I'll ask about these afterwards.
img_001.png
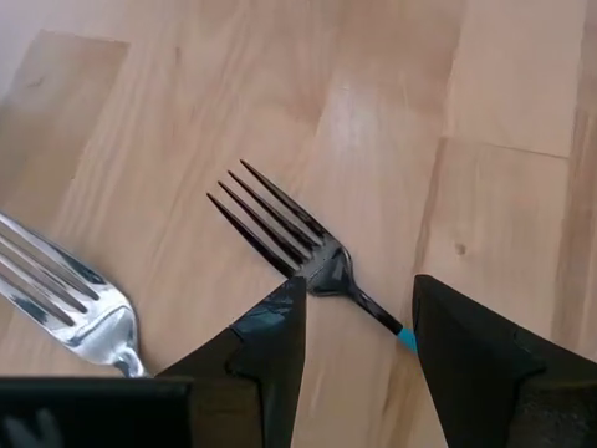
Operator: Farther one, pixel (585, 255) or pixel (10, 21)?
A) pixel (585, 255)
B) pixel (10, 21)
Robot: B
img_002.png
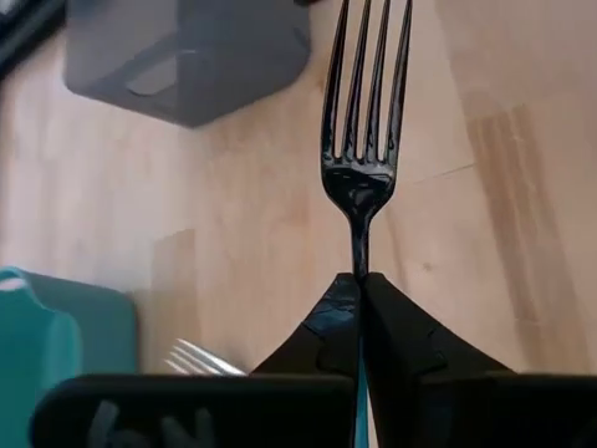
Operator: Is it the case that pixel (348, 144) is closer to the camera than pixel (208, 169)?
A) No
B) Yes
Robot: B
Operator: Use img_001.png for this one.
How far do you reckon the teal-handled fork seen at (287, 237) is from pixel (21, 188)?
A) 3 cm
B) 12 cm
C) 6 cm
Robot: B
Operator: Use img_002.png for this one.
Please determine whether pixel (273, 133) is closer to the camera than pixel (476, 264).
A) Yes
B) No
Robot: B
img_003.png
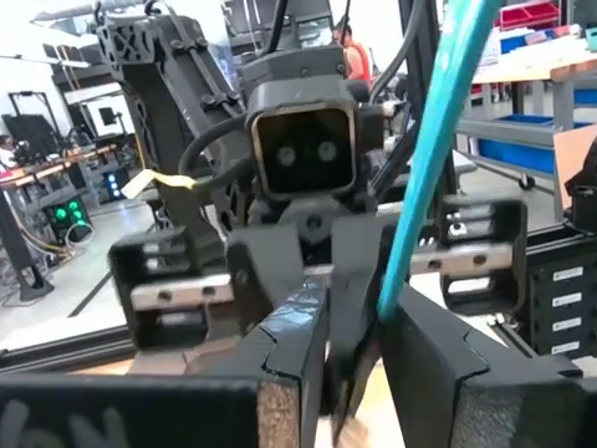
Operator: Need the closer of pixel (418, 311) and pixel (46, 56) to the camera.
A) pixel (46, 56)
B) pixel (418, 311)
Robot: B
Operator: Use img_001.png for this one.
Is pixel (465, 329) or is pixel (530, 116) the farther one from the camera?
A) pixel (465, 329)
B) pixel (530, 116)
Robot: B
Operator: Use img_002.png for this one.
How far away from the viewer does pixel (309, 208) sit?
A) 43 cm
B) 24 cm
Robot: B
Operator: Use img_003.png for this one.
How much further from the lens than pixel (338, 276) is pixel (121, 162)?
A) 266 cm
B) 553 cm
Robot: B
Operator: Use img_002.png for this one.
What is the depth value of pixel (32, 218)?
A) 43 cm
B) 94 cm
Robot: A
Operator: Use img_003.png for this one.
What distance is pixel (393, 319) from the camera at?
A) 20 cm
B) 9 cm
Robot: B
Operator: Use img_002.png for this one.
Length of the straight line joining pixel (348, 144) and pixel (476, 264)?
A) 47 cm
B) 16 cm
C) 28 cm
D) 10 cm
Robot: D
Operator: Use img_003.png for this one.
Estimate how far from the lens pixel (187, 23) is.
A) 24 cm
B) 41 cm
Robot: B
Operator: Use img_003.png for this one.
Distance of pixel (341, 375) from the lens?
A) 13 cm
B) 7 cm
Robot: A
